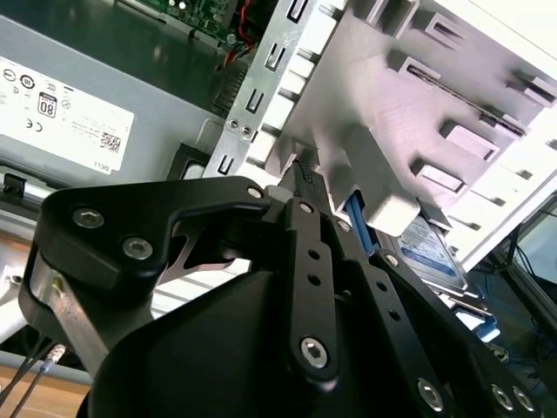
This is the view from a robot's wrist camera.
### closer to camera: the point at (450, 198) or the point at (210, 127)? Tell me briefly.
The point at (210, 127) is closer to the camera.

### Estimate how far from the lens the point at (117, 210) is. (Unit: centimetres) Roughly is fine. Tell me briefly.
I'd estimate 8 cm.

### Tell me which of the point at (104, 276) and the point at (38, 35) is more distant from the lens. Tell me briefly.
The point at (38, 35).

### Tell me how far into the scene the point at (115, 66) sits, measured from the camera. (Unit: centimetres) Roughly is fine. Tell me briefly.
17 cm or so.

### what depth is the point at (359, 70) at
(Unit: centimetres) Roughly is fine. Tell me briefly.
Around 31 cm.

